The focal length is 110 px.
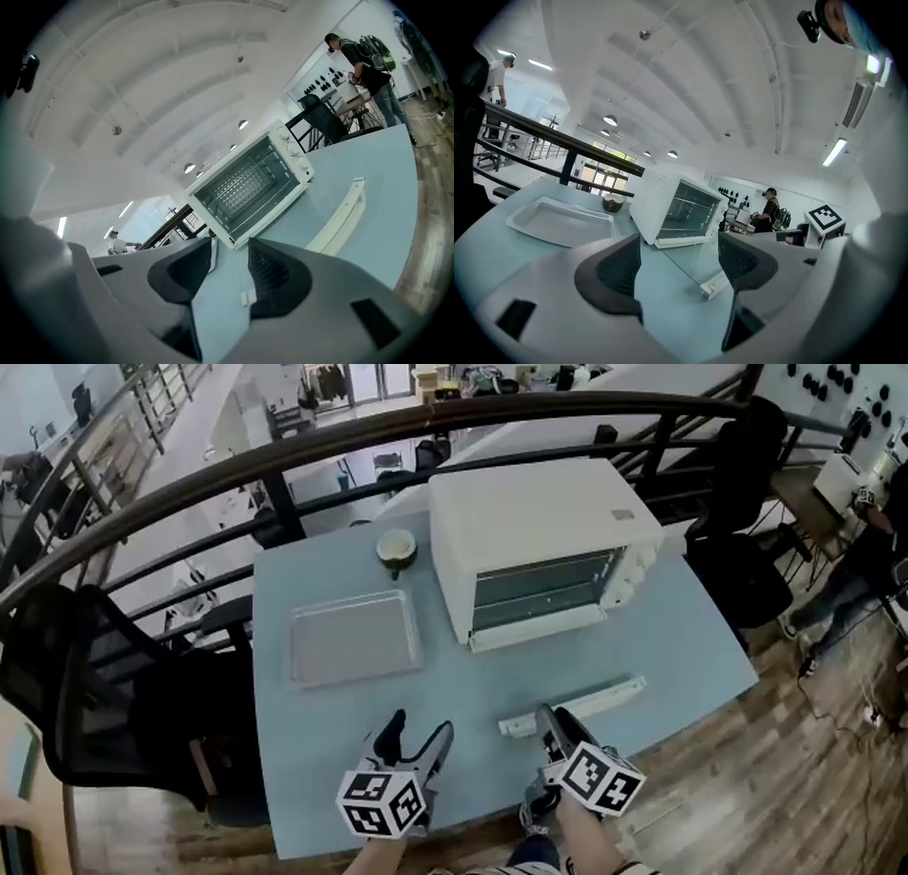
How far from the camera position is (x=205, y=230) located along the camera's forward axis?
0.873 meters

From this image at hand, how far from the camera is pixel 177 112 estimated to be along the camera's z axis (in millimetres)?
2895

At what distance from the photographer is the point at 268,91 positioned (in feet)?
10.758

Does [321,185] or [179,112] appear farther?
[179,112]

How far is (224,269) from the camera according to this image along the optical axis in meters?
0.296

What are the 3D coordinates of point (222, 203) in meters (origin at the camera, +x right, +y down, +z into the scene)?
(-0.039, 0.101, 0.574)

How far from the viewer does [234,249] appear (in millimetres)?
362

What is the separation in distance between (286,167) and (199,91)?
3947mm

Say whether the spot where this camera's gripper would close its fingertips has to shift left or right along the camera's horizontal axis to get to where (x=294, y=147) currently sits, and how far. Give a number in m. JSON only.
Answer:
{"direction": "right", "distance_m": 0.229}

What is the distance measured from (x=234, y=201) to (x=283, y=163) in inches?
12.80

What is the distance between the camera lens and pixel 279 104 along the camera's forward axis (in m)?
3.775

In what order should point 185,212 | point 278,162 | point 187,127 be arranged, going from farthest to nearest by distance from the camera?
point 187,127
point 185,212
point 278,162

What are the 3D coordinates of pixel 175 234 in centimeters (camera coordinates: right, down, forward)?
(-193.9, 177.1, 336.8)

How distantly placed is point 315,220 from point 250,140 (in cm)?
29.3

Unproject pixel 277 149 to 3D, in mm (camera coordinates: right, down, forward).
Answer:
(167, -122, 344)

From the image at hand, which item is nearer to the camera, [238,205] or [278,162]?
[278,162]

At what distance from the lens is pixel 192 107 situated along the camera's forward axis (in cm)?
311.0

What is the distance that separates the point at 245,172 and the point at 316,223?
0.422 m

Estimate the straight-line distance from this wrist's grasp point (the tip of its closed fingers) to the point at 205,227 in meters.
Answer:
0.856

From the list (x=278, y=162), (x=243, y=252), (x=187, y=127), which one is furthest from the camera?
(x=187, y=127)

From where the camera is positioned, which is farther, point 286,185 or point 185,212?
point 185,212

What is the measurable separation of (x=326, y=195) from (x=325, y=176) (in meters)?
0.110

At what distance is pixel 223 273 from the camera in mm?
283

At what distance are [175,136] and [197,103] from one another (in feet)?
4.885

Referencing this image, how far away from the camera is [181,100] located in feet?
8.616

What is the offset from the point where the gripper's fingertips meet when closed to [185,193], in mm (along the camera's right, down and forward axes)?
(-127, -26, 205)

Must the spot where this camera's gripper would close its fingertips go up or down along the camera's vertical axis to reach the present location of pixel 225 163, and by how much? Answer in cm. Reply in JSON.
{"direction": "up", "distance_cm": 11.9}
